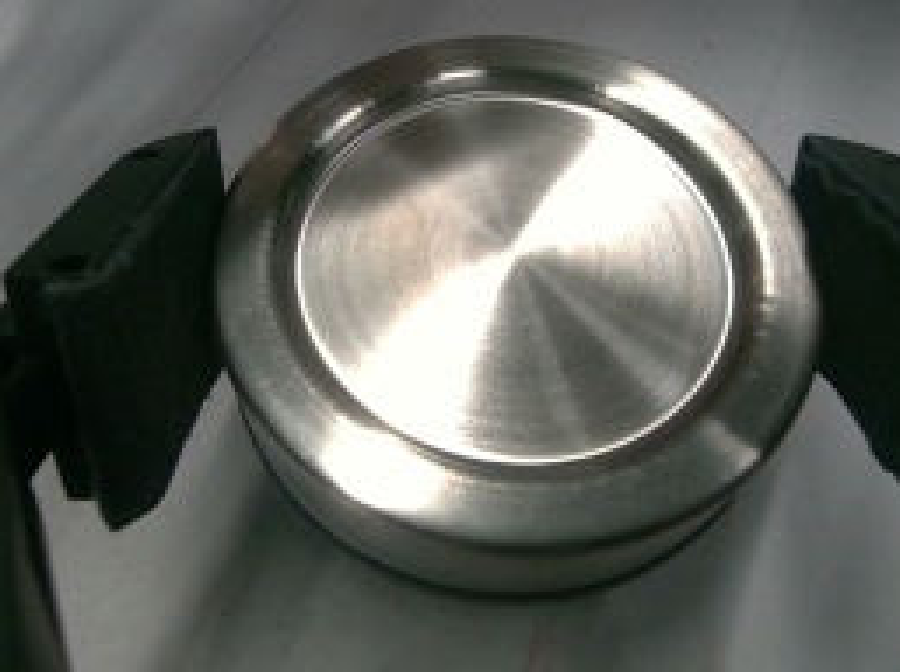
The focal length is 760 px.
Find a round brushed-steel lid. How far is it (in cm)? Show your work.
Position in the image: (516, 309)
Endpoints: (232, 376), (794, 215)
Size in pixels = sqrt((794 - 232)**2 + (376 - 215)**2) = 585 px
Actual size ~ 6.7 cm
Distance = focal length * actual size / size in pixels = 760 * 6.7 / 585 = 8.7 cm
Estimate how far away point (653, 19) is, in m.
0.157
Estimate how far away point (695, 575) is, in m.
0.106
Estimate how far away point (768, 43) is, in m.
0.156
